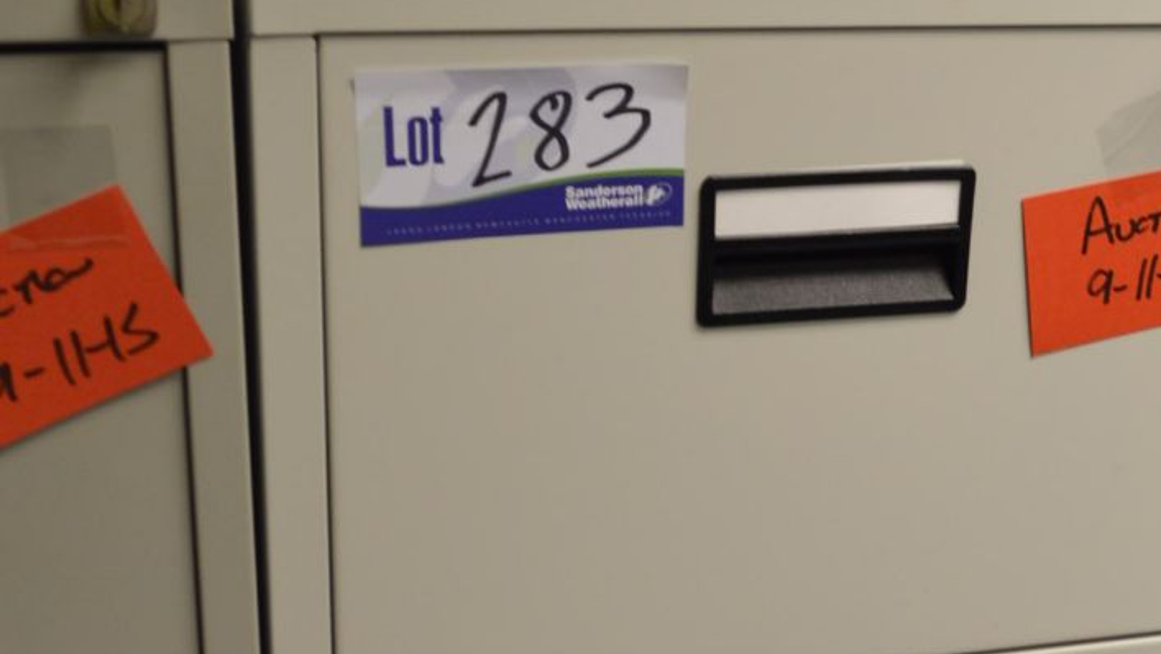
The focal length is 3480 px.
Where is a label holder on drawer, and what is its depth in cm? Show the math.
Position in the image: (833, 244)
Endpoints: (702, 255), (966, 230)
Size in pixels = √((966 - 702)² + (255 - 230)²) = 265 px
True size ≈ 11.2 cm
Distance = focal length · true size / size in pixels = 3480 · 11.2 / 265 = 147.1 cm
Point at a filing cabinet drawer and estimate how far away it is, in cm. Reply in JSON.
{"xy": [777, 416], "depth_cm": 147.9}
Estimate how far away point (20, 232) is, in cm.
132.1
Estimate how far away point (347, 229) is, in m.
1.37
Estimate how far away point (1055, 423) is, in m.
1.54
